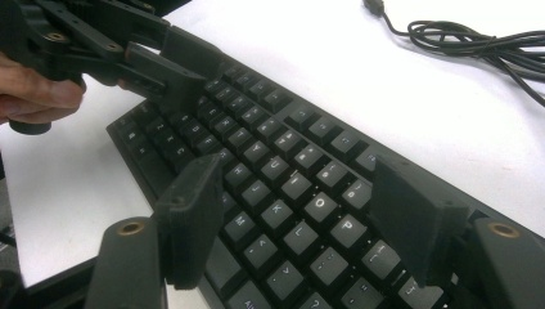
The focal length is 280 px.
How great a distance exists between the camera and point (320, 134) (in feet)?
0.576

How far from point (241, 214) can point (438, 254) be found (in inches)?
4.17

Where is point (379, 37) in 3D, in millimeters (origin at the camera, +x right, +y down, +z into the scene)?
(101, -109, 262)

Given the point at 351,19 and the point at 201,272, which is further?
the point at 351,19

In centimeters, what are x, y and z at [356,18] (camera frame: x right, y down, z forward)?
(8.8, -14.2, 29.1)

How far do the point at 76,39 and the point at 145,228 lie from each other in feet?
0.407

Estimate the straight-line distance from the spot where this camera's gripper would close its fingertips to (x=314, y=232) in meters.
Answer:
0.044

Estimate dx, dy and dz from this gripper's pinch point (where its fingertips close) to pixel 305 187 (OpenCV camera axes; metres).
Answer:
(0.010, 0.012, 0.044)

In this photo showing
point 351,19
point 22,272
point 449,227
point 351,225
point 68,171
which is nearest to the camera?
point 449,227

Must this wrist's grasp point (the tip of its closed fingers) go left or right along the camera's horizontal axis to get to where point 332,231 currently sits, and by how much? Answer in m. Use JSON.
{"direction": "right", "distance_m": 0.021}

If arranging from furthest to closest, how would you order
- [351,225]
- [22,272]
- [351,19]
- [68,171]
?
[351,19]
[68,171]
[22,272]
[351,225]

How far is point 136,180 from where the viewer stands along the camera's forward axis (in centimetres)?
19.9

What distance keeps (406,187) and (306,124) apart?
0.370 ft

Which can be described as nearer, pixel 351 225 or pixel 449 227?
pixel 449 227

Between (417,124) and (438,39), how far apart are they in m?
0.097

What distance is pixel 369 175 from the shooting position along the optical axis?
6.02 inches

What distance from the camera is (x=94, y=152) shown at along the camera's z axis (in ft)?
0.820

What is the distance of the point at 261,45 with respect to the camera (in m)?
0.298

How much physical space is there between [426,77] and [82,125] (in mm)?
318

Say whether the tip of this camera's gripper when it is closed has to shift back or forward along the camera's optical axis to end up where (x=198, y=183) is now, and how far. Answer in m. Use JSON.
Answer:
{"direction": "back", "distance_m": 0.034}

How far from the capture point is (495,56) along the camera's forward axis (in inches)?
8.03

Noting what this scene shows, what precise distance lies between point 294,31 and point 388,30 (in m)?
0.094

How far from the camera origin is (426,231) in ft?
0.230

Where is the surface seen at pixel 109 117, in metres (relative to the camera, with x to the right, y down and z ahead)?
(-0.162, -0.036, 0.277)

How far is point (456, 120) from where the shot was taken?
18.8 centimetres

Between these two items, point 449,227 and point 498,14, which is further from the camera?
point 498,14

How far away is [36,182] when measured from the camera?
243 millimetres
